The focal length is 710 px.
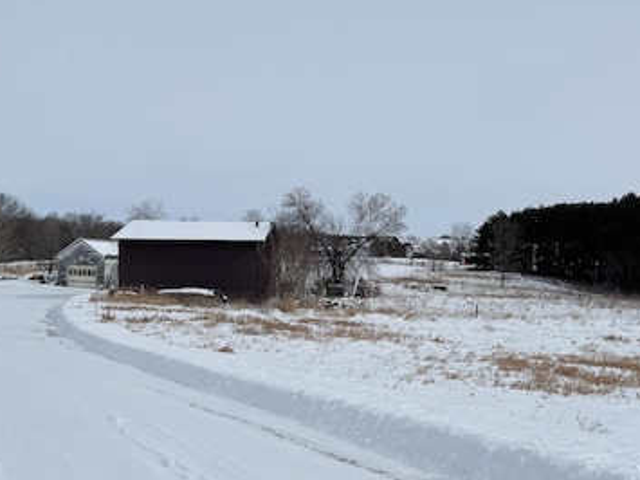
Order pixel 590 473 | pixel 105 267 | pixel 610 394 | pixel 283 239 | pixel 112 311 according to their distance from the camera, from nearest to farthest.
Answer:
pixel 590 473 < pixel 610 394 < pixel 112 311 < pixel 283 239 < pixel 105 267

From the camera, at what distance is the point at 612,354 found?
2033cm

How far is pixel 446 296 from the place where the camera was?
55251 mm

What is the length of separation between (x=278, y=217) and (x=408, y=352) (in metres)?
43.0

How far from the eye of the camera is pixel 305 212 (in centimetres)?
5844

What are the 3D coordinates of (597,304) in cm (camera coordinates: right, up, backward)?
(1931, -450, -5010)

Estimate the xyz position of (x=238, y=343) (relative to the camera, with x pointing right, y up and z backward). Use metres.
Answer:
(-2.30, -2.94, -19.89)

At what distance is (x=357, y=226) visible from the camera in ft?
192

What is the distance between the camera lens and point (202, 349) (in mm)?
18024

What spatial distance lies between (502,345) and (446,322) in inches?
410

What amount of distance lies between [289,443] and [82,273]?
62.5m

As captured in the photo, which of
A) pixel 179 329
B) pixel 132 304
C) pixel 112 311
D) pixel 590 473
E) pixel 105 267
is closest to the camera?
pixel 590 473

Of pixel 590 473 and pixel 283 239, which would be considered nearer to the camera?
pixel 590 473

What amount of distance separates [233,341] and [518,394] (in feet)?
33.0

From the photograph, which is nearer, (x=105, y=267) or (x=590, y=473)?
(x=590, y=473)

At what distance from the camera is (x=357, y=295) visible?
5291 centimetres

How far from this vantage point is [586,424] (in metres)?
9.33

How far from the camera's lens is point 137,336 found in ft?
68.1

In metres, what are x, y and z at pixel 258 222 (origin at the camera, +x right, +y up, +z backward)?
(-4.22, 1.15, -48.82)

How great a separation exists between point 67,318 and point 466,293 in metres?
40.5

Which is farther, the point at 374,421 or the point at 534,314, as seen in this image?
the point at 534,314

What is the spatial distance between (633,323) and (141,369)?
26.1 metres

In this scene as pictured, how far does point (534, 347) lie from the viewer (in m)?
22.2
